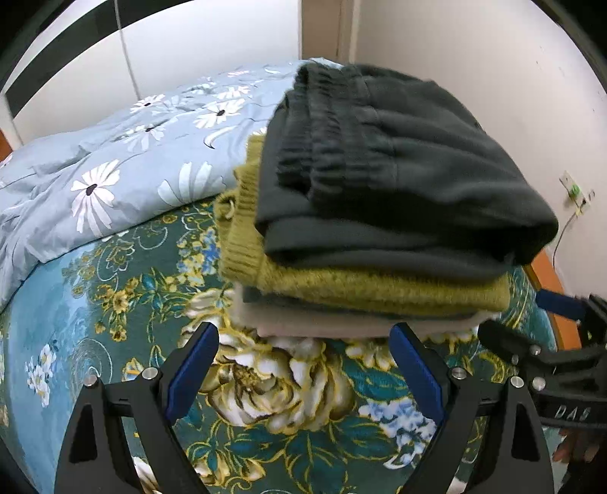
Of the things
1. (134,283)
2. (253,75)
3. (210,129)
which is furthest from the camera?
(253,75)

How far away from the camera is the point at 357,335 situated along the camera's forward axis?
250 millimetres

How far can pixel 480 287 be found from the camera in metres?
0.140

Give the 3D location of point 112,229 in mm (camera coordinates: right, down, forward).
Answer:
(-396, -65, 361)

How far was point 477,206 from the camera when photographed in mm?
102

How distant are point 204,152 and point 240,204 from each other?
312 mm

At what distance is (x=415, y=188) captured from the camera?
0.338 feet

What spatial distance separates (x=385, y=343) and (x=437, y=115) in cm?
25.8

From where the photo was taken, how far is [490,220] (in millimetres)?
104

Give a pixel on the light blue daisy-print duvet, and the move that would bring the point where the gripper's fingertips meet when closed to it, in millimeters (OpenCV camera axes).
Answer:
(125,171), offset (-387, -230, 241)

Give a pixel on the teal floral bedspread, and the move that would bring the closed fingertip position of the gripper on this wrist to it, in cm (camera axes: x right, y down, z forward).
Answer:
(125, 304), offset (-29.4, 3.7, 17.0)

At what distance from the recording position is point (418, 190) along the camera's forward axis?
0.103 m

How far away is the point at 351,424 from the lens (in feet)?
0.735

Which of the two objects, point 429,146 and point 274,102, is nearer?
point 429,146

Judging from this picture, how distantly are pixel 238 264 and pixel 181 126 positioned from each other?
0.535 m

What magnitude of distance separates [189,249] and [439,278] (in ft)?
1.140

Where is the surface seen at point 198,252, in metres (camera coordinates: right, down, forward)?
(-0.167, -0.013, 0.345)

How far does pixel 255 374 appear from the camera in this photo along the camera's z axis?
25.6cm
